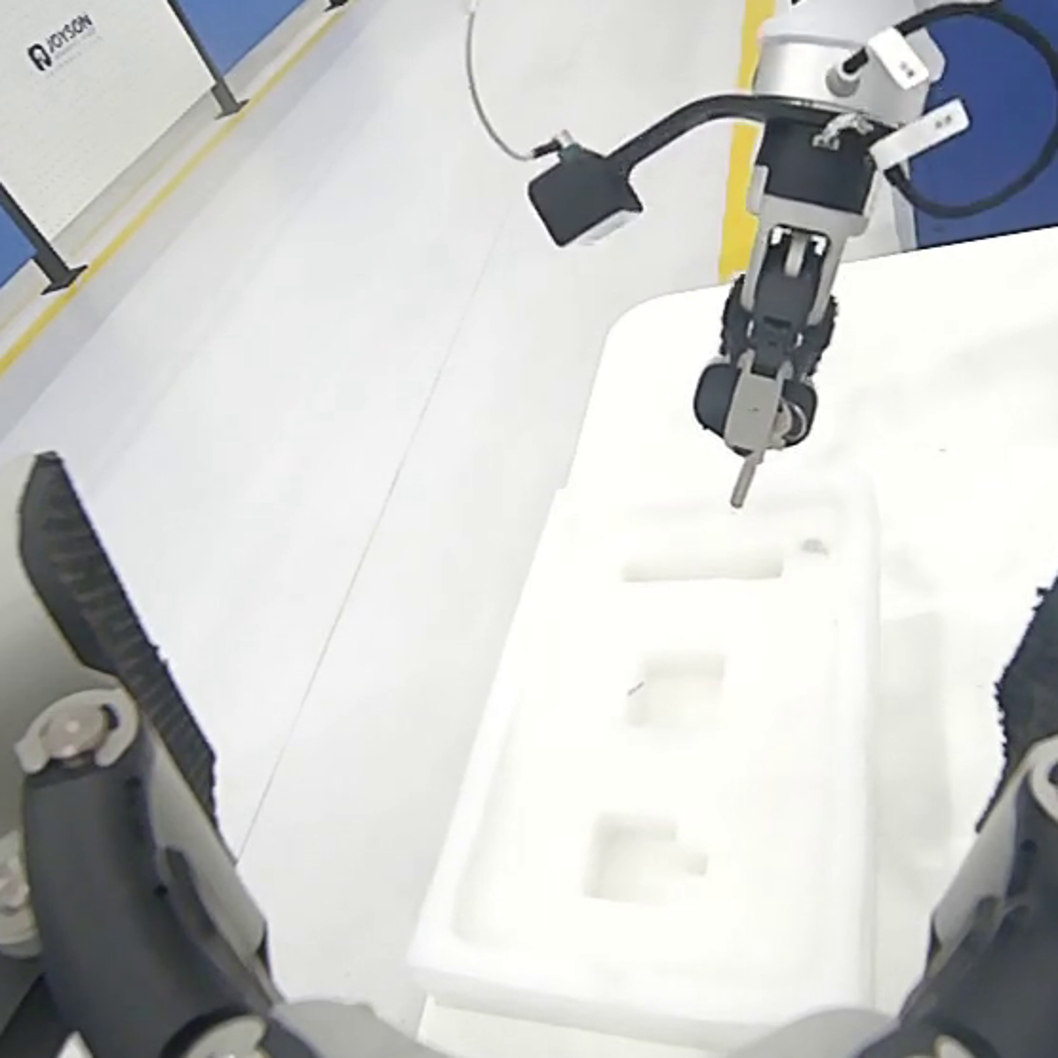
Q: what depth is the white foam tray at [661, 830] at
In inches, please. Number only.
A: 16.8
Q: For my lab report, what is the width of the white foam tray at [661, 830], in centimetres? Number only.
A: 19.7
